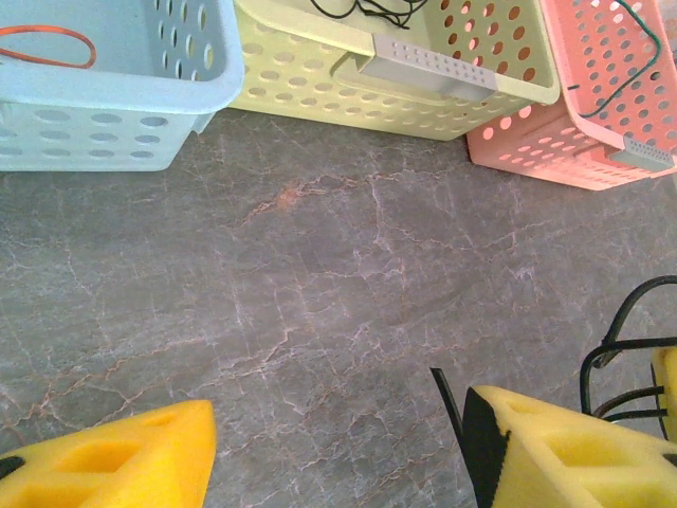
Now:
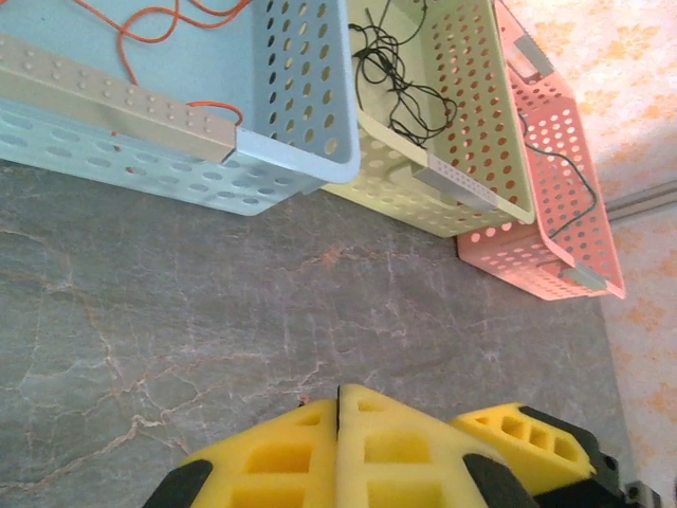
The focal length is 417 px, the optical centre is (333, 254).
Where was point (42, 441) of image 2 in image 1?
out of view
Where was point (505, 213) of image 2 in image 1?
[513, 96]
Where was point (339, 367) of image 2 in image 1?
[315, 330]
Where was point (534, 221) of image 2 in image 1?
[560, 98]
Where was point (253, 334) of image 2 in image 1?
[191, 316]
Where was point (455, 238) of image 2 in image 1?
[464, 138]
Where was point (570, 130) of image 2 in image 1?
out of view
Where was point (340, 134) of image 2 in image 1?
[213, 37]
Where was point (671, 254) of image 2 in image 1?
out of view
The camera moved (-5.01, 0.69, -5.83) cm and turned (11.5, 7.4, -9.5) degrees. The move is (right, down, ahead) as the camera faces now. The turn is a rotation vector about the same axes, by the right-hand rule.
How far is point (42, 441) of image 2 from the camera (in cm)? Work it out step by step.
In image 1: out of view, so can't triangulate
Estimated depth ≈ 15.6 cm
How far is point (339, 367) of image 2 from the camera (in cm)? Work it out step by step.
In image 1: (315, 330)
Lens distortion: small
With the camera's turn undone = (315, 330) rotated by (-11.5, -7.4, 9.5) degrees = (237, 414)
Parallax in x = 237 − 339 = -102 px
Pixels from centre = 237 − 333 = -96 px
Depth = (focal length × move right − pixels from centre × move ahead) ÷ parallax = (417 × (-5.01) − (-96) × (-5.83)) ÷ (-102) = (-2089.17 − 559.68) ÷ (-102) = -2648.85 ÷ (-102) = 26.0 cm
